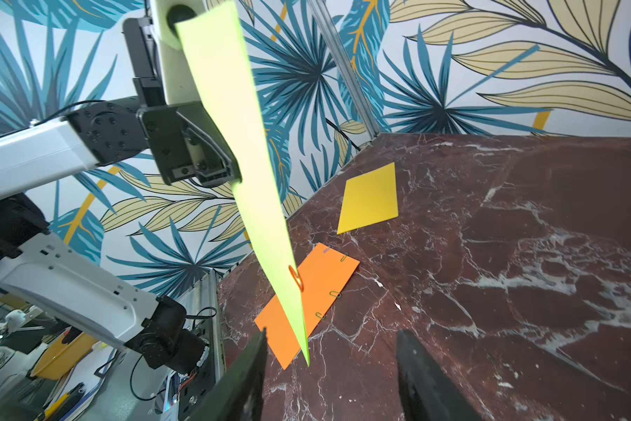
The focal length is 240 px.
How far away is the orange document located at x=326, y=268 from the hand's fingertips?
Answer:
41 cm
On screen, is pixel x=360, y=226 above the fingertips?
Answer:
yes
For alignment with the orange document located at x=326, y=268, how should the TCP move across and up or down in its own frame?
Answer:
1 cm left; 24 cm down
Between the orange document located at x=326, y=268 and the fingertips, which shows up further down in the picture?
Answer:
the fingertips
